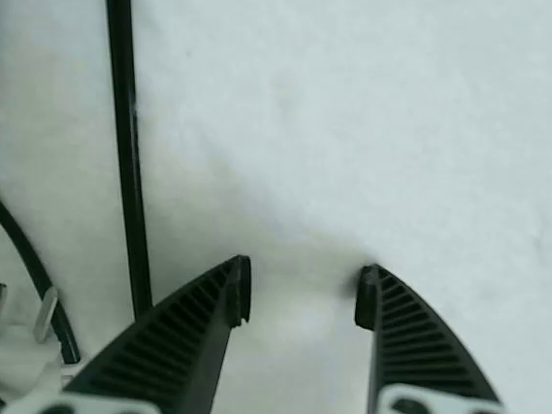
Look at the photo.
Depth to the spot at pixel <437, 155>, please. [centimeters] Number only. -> 13.2
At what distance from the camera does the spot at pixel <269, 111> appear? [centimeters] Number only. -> 12.9
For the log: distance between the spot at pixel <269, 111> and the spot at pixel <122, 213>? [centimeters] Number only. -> 5.5
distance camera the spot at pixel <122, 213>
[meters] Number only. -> 0.136
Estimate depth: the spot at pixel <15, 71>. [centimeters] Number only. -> 12.4
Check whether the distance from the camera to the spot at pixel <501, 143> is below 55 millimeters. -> No.
